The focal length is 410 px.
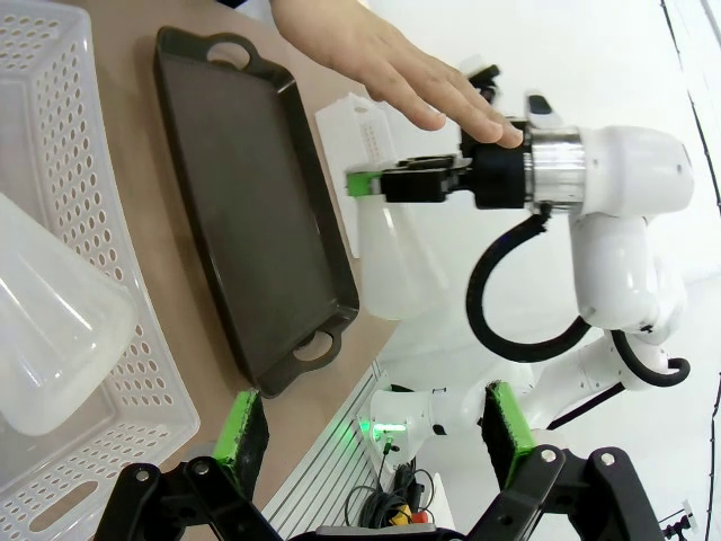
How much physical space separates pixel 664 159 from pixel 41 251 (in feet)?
1.561

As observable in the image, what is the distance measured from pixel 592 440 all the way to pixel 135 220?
76.80 inches

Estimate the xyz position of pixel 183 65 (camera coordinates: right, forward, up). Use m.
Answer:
(-0.192, 0.374, 0.227)

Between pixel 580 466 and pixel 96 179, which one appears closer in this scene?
pixel 580 466

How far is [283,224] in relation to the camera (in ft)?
1.679

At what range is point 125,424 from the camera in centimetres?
23.7

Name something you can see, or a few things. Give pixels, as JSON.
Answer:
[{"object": "white mesh basket", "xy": [44, 67]}]

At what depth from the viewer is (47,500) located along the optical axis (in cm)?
14.6

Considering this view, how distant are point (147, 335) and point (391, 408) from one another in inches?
33.01

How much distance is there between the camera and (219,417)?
343 millimetres

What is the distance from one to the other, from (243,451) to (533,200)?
346 mm

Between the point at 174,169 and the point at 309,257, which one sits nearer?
the point at 174,169

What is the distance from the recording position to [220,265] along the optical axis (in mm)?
388

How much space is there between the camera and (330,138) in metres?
0.671

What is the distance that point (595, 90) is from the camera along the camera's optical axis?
123.4cm

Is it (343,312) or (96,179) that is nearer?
(96,179)

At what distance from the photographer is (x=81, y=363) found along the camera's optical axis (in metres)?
0.153

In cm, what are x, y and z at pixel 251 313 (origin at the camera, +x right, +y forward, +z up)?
(-11.4, 41.9, -4.0)
